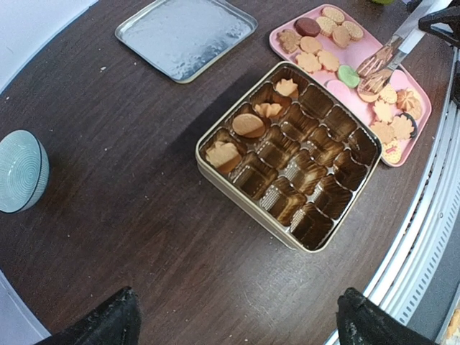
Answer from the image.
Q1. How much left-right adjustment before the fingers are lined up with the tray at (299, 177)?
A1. Looks like 80 mm right.

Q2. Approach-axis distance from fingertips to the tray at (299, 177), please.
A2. 224 mm forward.

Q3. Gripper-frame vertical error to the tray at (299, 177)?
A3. Move the gripper 40 mm down.

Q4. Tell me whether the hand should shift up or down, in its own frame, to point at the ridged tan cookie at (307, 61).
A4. It's up in the gripper's frame.

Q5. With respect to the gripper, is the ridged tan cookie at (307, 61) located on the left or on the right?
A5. My answer: right.

